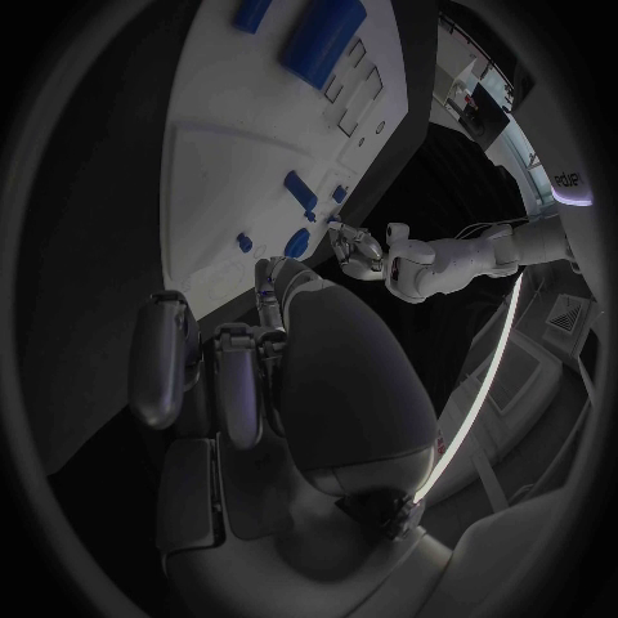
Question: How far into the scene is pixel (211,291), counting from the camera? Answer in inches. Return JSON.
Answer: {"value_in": 8.7}

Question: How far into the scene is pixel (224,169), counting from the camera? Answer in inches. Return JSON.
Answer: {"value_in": 4.0}

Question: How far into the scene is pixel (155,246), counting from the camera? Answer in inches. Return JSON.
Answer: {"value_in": 4.4}

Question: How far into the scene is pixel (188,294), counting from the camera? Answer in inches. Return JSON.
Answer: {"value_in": 7.1}

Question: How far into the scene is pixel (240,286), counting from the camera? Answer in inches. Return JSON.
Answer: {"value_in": 11.0}

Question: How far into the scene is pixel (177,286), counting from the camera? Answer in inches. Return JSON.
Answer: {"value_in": 6.0}

